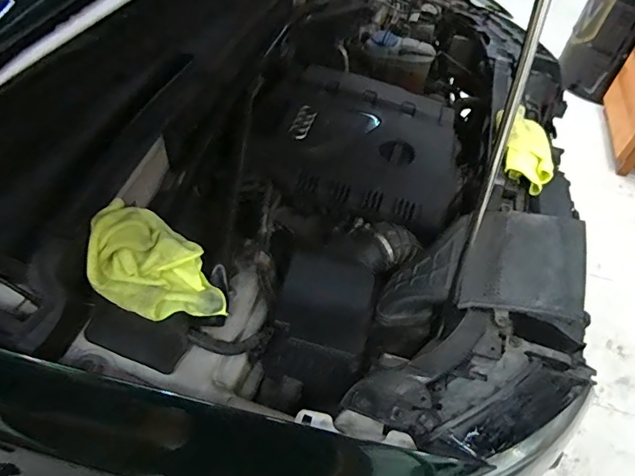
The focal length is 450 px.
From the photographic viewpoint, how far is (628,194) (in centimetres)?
241.5

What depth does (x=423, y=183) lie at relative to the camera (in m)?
1.036

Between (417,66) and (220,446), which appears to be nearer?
(220,446)

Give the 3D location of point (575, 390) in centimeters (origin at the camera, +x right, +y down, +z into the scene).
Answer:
(41.2, 24.4, 72.4)

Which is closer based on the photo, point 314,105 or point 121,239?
point 121,239

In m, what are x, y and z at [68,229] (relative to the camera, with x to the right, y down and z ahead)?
(-0.358, -0.012, 0.650)

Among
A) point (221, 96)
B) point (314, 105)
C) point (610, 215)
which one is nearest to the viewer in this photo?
point (221, 96)

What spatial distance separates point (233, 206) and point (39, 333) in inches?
15.30

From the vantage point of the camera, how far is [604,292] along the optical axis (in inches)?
75.56

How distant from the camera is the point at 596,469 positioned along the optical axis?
1465mm

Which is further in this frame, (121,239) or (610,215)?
(610,215)

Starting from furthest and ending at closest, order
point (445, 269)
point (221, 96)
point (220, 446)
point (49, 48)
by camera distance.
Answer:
point (221, 96) → point (445, 269) → point (220, 446) → point (49, 48)

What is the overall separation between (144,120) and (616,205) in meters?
2.449

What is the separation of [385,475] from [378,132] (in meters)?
0.743

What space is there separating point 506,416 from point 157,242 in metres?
0.594

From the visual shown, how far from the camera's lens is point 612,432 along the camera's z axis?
1.539 meters

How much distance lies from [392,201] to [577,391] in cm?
49.3

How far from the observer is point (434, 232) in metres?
0.964

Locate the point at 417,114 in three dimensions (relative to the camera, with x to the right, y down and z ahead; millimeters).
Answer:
(261, -323, 1181)

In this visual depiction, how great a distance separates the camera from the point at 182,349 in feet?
2.155

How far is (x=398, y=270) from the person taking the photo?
0.872m

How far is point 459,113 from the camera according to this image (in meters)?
1.449

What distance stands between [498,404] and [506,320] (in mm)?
168
